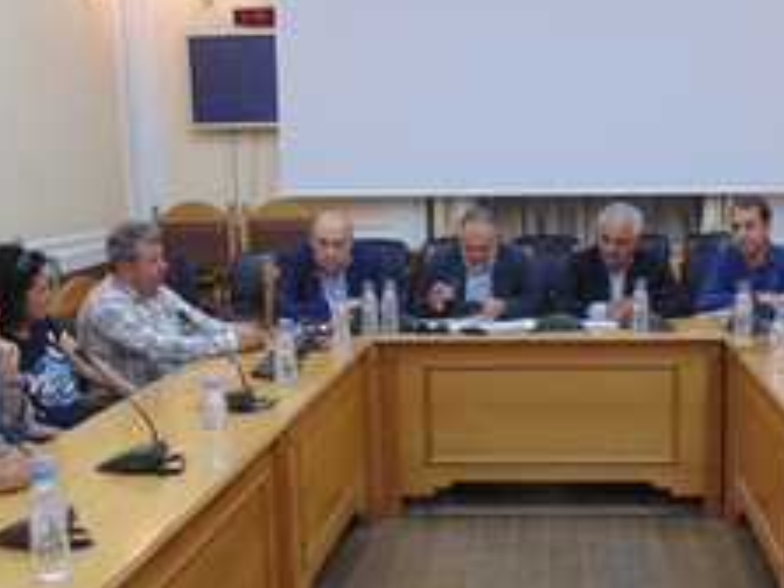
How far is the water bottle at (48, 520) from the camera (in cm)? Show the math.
Edge pixels: (45, 459), (52, 582)
Actual size across the line of sight ≈ 22.6 cm
Apparent size = √((52 - 45)² + (582 - 459)²) = 123 px
Focal length ≈ 1110 px
Distance = focal length × actual size / apparent size = 1110 × 22.6 / 123 = 204.0 cm
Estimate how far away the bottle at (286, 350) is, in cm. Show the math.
Edge pixels: (282, 319), (288, 388)
Actual size across the line of sight ≈ 22.8 cm
Apparent size = √((288 - 282)² + (388 - 319)²) = 69 px
Distance = focal length × actual size / apparent size = 1110 × 22.8 / 69 = 366.8 cm
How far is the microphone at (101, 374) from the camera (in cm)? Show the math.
Edge pixels: (80, 347), (108, 474)
Actual size across the line of sight ≈ 32.1 cm
Apparent size = √((108 - 80)² + (474 - 347)²) = 130 px
Distance = focal length × actual size / apparent size = 1110 × 32.1 / 130 = 274.1 cm
